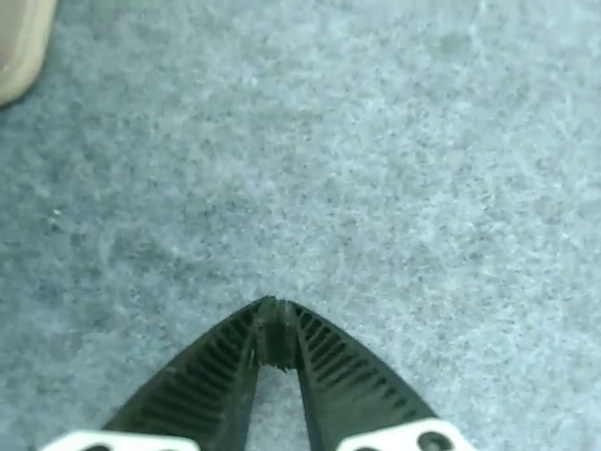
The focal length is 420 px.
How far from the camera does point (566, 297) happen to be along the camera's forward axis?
142 millimetres

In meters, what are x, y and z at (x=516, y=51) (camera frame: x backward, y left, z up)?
(-0.145, -0.070, 0.060)

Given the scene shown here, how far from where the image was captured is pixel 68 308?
4.78 inches

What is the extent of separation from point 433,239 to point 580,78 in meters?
0.079

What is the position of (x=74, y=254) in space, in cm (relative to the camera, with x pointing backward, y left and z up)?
(-12.3, 6.8, -0.8)

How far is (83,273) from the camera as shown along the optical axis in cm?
12.3

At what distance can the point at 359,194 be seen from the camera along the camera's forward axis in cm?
13.5

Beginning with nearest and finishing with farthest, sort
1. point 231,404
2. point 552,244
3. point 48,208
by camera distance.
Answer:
point 231,404
point 48,208
point 552,244

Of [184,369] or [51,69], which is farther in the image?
[51,69]

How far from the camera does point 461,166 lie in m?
0.140

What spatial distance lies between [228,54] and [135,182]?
0.049m

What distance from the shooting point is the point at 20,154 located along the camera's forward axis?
123 millimetres

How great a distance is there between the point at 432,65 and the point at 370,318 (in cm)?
8.5

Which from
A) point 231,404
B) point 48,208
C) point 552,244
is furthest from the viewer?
point 552,244

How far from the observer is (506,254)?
5.53 inches

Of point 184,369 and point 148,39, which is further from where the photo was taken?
point 148,39

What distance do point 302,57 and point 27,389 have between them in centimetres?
12.7

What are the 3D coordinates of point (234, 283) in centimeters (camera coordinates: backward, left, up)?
(-12.8, 2.3, -1.7)

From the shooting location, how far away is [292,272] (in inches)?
5.15

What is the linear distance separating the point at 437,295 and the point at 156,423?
0.299ft

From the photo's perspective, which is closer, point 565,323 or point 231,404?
point 231,404

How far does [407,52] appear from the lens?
0.458ft

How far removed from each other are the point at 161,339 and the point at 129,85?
0.077 m
